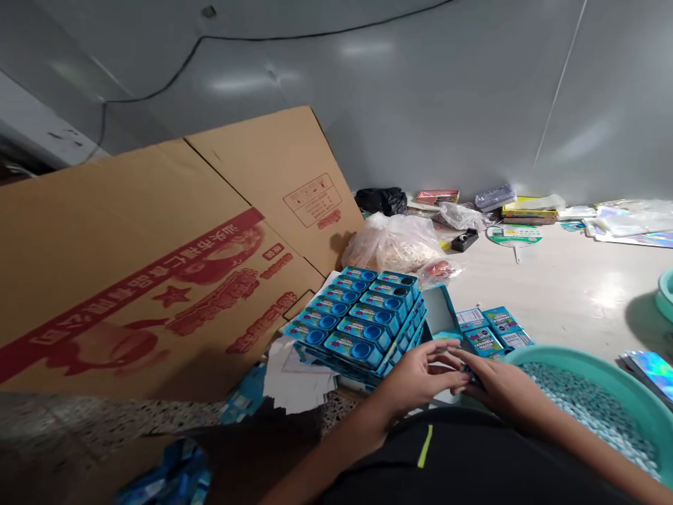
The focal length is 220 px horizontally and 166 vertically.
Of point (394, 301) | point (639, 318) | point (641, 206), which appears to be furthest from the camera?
point (641, 206)

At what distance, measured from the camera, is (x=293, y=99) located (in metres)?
1.223

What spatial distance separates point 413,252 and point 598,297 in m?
0.655

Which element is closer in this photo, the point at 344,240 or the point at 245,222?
the point at 245,222

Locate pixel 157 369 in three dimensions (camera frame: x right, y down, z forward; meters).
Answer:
(-0.412, 0.372, 0.676)

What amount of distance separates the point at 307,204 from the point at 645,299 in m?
1.170

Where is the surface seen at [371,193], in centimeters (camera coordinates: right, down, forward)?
(20.2, -44.8, 126.4)

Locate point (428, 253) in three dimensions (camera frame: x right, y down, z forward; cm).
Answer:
(37.2, 0.6, 85.2)

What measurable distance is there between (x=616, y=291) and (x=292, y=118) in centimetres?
126.3

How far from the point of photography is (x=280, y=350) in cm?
83.0

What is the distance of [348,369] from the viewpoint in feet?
1.564

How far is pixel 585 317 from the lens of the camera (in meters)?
0.507

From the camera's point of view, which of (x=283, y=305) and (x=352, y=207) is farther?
(x=352, y=207)

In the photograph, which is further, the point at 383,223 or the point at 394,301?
the point at 383,223

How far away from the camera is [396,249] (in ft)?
2.797

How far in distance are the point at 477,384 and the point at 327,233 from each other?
778mm

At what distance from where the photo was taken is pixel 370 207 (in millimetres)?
1214

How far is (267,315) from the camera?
83.2cm

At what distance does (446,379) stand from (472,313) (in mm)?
478

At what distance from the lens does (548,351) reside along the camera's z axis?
0.413 m

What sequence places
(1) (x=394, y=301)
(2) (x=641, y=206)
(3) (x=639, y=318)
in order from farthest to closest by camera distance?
(2) (x=641, y=206)
(3) (x=639, y=318)
(1) (x=394, y=301)

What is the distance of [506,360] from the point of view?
449 millimetres

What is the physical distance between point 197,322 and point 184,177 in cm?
46.1
